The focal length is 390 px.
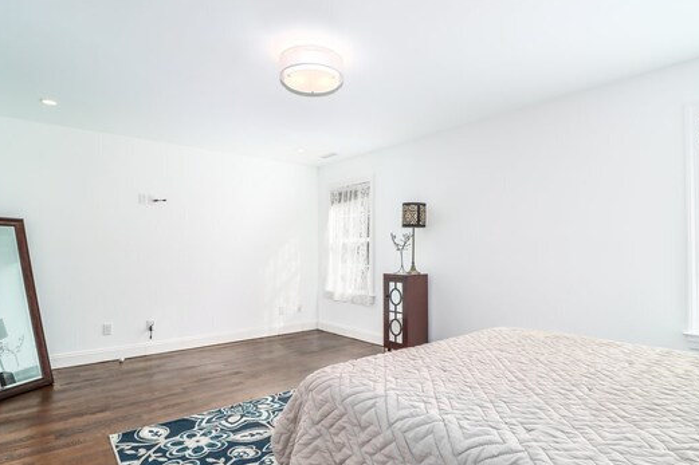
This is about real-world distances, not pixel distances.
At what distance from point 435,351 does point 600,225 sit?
1931 millimetres

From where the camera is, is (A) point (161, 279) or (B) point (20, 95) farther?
(A) point (161, 279)

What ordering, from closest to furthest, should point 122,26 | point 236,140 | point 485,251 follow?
point 122,26, point 485,251, point 236,140

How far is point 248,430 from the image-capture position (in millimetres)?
2501

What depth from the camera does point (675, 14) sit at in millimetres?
2092

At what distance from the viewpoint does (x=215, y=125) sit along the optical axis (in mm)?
4123

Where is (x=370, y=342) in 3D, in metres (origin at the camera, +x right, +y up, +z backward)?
(0.29, -1.43, -4.95)

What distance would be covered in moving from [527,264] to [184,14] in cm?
317

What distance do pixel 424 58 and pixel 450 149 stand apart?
1673mm

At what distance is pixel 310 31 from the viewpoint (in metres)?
2.38

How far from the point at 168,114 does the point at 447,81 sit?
260cm

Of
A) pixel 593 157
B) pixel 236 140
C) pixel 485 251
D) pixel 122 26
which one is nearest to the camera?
pixel 122 26

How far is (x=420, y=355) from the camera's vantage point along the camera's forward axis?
1921 millimetres

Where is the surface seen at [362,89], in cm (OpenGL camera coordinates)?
(12, 115, -318)

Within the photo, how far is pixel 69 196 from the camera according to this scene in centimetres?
425

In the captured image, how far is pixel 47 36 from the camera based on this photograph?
2.52 meters

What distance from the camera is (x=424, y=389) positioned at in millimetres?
1437

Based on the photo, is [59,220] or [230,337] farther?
[230,337]

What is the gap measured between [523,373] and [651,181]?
6.66 ft

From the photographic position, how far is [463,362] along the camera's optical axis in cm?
179

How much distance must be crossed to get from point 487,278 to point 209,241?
3433mm

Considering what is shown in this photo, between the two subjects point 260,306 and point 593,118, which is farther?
point 260,306

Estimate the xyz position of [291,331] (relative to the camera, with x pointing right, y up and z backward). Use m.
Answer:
(-0.83, -1.46, -5.67)
